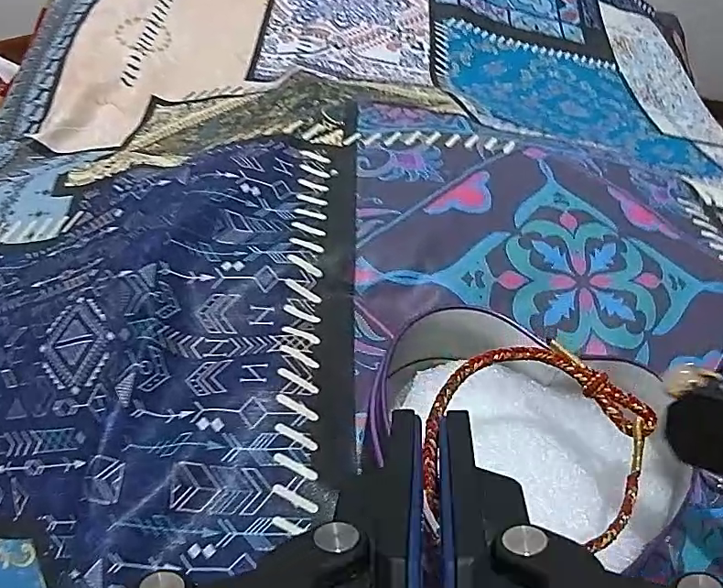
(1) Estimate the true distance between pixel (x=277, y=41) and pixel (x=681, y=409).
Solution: around 49.5 centimetres
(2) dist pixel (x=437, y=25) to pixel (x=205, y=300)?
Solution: around 45.8 centimetres
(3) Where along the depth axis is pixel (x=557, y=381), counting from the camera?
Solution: around 17.0 centimetres
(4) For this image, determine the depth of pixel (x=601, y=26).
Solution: around 60.2 centimetres
